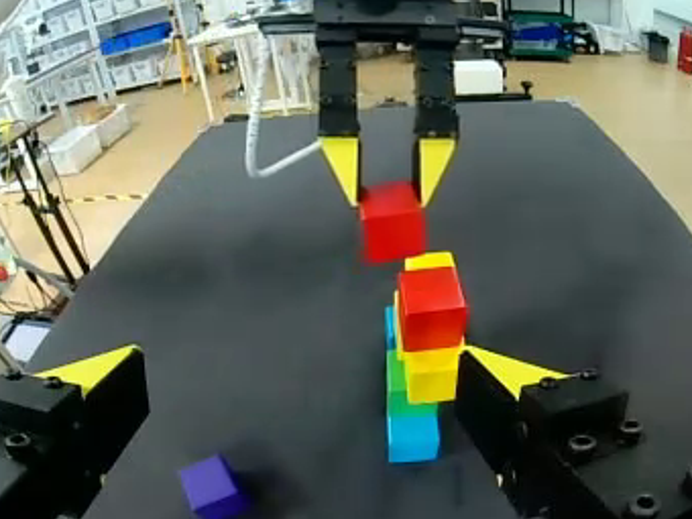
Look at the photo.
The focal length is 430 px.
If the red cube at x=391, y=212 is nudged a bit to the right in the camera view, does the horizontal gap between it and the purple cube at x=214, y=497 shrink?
no
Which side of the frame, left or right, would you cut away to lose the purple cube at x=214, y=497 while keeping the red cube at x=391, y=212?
left
